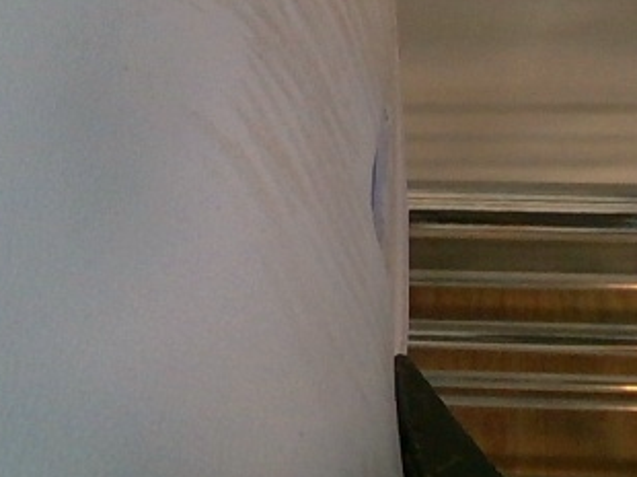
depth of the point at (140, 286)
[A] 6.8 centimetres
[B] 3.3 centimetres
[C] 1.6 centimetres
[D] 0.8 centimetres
[A] 6.8 centimetres
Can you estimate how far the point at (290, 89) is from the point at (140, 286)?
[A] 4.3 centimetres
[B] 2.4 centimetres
[B] 2.4 centimetres
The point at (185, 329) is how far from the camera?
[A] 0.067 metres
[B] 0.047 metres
[A] 0.067 metres
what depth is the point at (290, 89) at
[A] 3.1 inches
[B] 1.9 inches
[A] 3.1 inches
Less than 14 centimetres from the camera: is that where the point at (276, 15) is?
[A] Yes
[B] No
[A] Yes
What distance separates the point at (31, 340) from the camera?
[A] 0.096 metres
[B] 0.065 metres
[B] 0.065 metres
